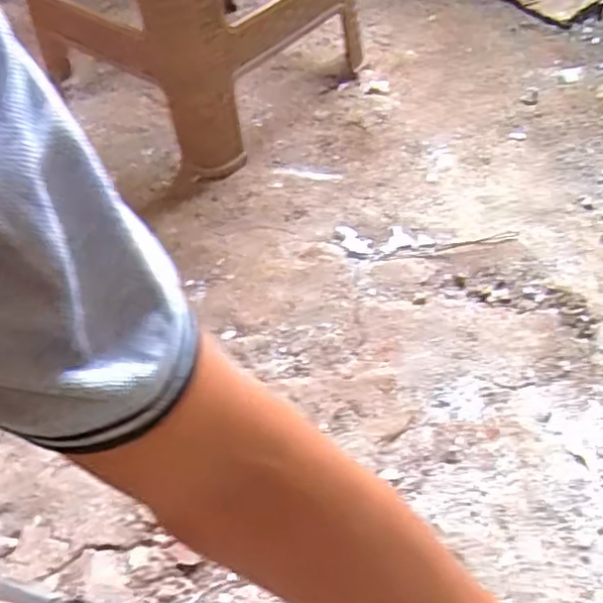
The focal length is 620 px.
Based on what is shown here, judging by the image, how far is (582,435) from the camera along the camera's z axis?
598mm

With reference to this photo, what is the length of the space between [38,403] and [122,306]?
0.125ft

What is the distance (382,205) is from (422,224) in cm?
6.1

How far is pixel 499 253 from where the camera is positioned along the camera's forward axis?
28.71 inches

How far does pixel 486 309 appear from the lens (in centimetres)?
68.8

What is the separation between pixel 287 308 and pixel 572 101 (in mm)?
618

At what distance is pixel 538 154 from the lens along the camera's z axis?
34.25 inches

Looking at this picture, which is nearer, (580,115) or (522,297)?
(522,297)

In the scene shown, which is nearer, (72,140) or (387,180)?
(72,140)

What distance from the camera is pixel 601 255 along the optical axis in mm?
719

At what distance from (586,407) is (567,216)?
0.272 m

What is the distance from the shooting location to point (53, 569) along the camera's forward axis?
20.80 inches

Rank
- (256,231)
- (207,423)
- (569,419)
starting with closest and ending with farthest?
(207,423)
(569,419)
(256,231)

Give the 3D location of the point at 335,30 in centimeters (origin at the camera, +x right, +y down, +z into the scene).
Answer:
(6.1, -46.9, 105.2)

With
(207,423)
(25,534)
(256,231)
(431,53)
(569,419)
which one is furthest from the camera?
(431,53)

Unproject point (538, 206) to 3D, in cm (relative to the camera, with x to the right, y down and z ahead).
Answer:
(31.2, -12.5, 78.3)

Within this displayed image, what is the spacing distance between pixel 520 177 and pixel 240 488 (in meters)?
0.704

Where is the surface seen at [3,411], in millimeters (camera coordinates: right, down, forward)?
(-92, 34, 210)

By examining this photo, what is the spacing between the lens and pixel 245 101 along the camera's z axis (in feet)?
3.108

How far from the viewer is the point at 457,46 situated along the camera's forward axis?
1054mm

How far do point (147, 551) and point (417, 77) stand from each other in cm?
77.6

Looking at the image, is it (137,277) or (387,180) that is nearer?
(137,277)

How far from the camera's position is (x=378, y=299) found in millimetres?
693
